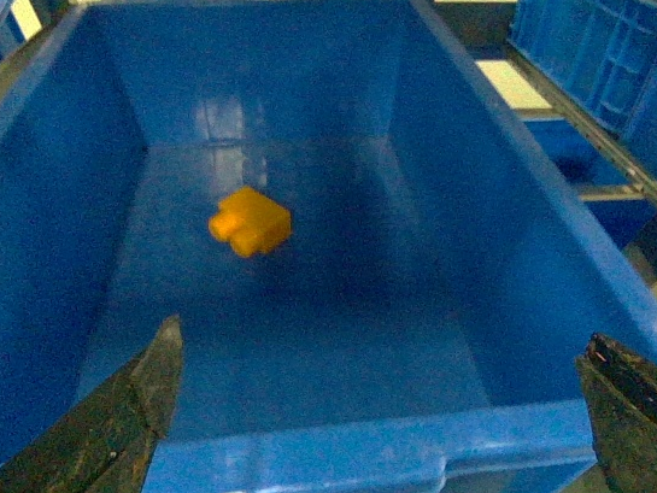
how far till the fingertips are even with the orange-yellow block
33.0cm

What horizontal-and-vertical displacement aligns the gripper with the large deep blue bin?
left 1.9cm, then down 7.0cm

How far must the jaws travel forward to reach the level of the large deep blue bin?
2.8cm

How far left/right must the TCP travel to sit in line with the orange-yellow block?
left 8.4cm

